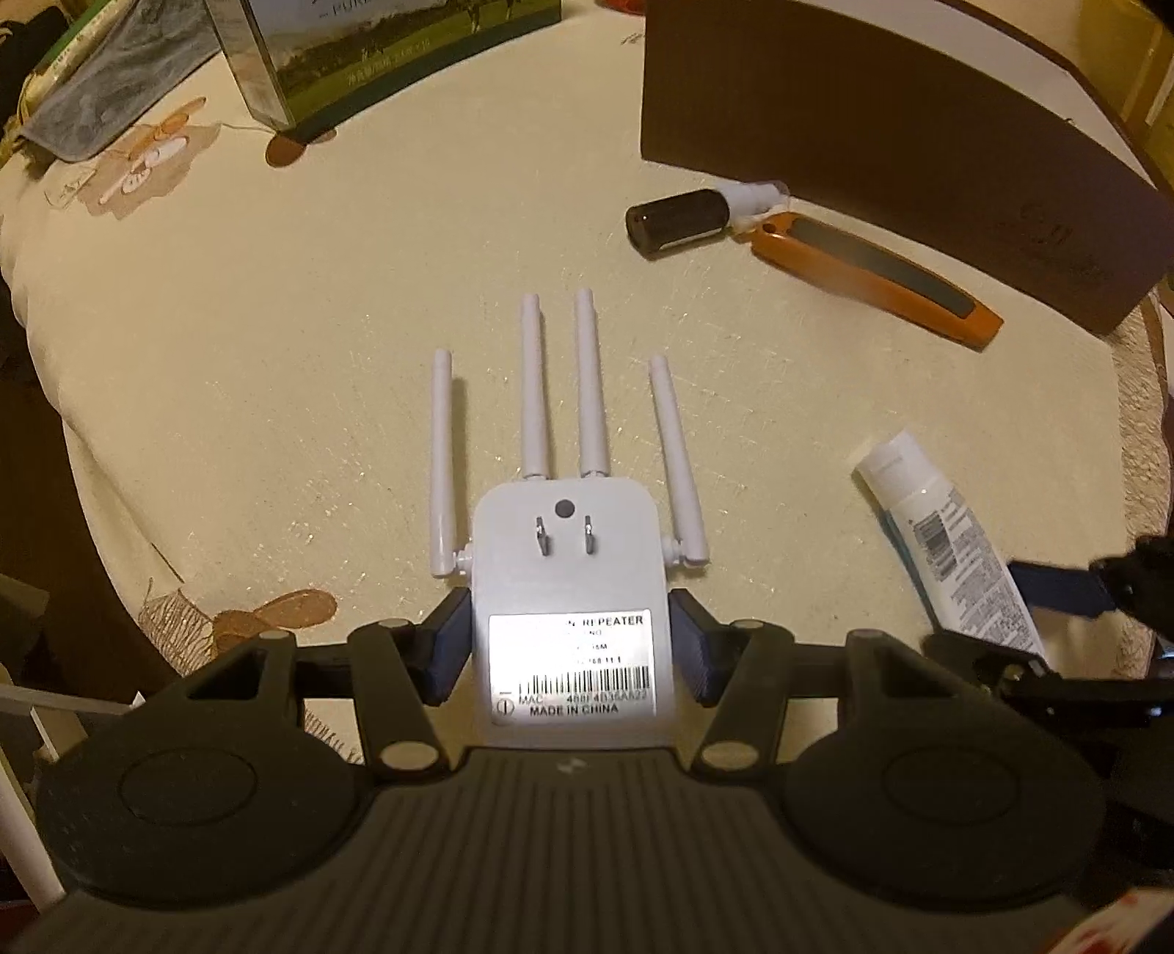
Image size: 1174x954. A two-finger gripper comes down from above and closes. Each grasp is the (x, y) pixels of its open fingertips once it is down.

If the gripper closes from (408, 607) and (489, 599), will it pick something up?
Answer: No

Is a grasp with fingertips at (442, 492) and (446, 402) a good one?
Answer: No

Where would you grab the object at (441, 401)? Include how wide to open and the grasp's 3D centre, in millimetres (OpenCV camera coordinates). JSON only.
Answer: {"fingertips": [[408, 462], [483, 454]], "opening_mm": 30, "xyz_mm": [-49, -3, 210]}

